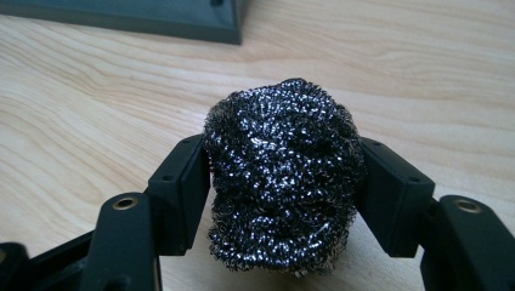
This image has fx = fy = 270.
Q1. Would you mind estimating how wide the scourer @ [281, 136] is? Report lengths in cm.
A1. 4.5cm

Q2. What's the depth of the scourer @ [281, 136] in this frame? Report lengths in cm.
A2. 6.9cm

